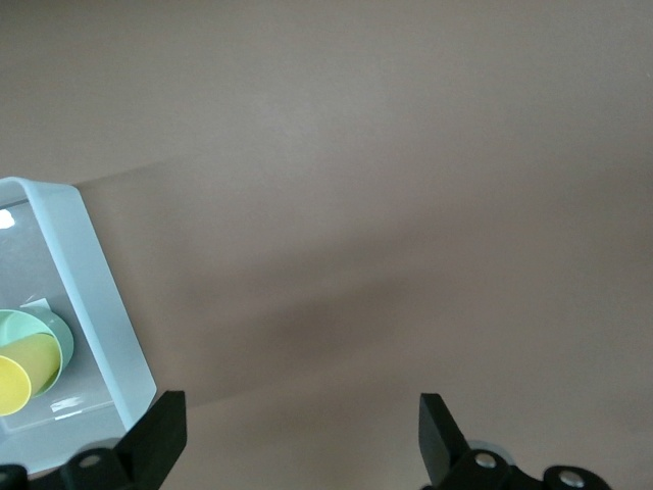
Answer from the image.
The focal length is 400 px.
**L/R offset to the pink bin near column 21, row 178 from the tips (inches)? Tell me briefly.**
I'd need a view that shows the pink bin, and this one doesn't.

